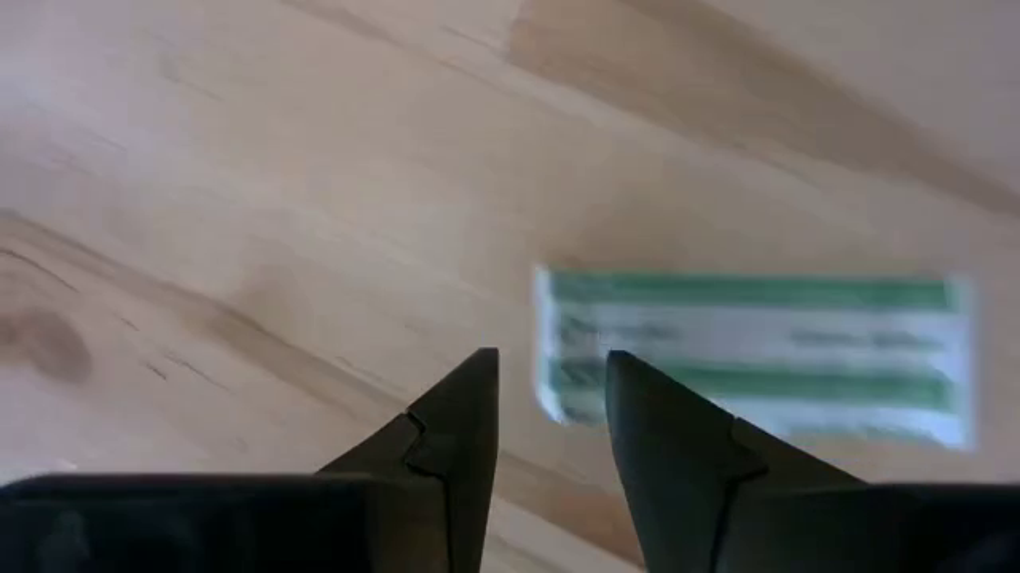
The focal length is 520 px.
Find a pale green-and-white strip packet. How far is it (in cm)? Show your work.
Location: (757, 354)
Opposite edges: (535, 351), (975, 365)
Size in the image = sqrt((975 - 535)^2 + (365 - 351)^2) = 440 px
Physical size ≈ 9.1 cm
Distance from the camera = focal length * physical size / size in the image = 520 * 9.1 / 440 = 10.8 cm
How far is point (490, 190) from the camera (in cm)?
11.9
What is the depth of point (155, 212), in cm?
13.4
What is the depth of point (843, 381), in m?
0.108
